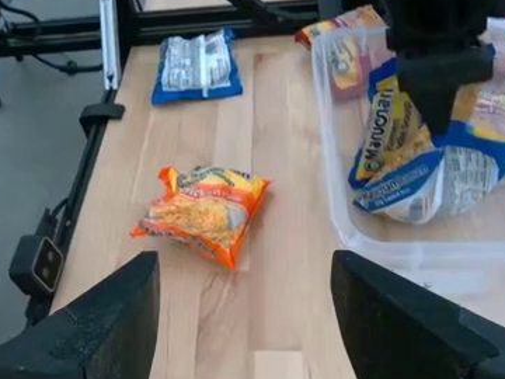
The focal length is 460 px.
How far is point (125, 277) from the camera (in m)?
0.09
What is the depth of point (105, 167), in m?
0.57
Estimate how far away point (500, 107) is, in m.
0.45
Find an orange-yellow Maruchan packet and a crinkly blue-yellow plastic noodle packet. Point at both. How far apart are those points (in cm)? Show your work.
Orange-yellow Maruchan packet: at (206, 207), depth: about 44.5 cm
Crinkly blue-yellow plastic noodle packet: at (198, 76), depth: about 62.3 cm
Offset across the image: about 17.2 cm
Depth offset = 62.3 - 44.5 = 17.8 cm
Straight-line distance = sqrt(offset across the image^2 + depth offset^2) = sqrt(17.2^2 + 17.8^2) = 24.8 cm
